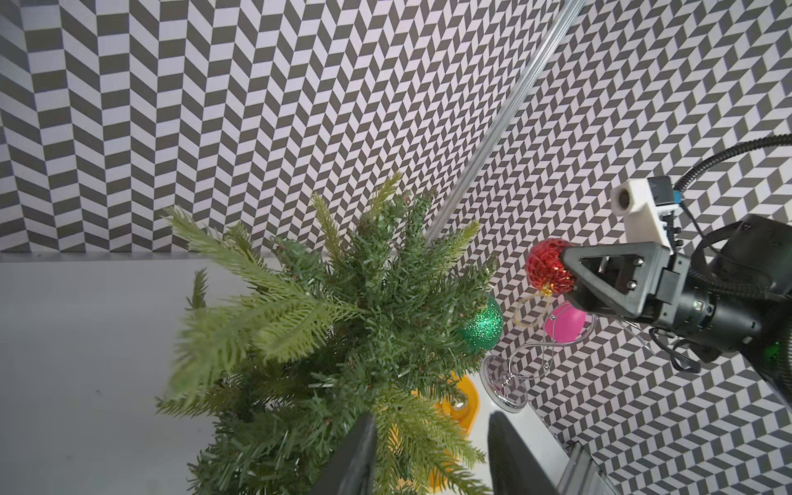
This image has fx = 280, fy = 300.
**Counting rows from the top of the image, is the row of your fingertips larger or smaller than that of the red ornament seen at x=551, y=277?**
larger

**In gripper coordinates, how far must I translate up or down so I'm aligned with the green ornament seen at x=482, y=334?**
73 millimeters down

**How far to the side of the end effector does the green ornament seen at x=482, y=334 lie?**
58 millimeters to the right

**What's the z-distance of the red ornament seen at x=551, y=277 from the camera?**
about 277 millimeters

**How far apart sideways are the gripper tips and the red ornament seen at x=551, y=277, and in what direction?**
135 millimeters to the right

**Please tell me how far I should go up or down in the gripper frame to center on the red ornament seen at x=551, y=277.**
50 millimeters down

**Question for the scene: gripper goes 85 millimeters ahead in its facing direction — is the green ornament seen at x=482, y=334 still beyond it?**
yep

